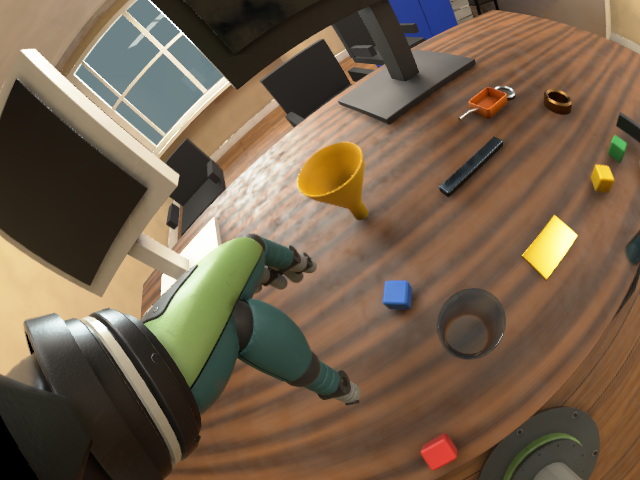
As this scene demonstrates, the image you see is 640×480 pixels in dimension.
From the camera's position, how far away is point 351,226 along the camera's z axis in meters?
0.413

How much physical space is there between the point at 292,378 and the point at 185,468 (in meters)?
0.575

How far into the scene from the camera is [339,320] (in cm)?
34.0

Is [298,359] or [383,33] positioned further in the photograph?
[383,33]

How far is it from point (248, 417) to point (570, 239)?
0.561 m

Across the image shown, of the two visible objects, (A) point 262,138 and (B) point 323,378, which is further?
(A) point 262,138

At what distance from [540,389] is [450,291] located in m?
0.179

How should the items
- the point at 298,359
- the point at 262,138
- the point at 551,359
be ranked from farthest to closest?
the point at 262,138, the point at 551,359, the point at 298,359

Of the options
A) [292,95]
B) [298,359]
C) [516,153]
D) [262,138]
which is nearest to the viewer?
[298,359]

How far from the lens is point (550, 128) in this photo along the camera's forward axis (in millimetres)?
273

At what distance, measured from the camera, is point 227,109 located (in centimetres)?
290.8

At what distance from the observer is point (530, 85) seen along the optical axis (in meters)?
0.329

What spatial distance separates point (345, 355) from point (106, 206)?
0.533 meters

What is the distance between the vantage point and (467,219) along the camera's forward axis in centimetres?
30.7

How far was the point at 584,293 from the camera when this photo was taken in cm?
16.6

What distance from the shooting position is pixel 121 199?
375 millimetres

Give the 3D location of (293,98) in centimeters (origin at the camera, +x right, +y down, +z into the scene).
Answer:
(-15.9, -85.1, 128.7)

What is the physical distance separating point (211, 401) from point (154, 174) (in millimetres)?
478

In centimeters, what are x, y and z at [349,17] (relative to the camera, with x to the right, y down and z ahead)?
(23.3, -175.8, 134.2)

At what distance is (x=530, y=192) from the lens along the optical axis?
264 millimetres

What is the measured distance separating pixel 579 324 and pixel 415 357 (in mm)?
223

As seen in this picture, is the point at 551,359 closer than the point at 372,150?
Yes

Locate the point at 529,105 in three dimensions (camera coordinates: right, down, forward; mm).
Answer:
(436, -280, 315)
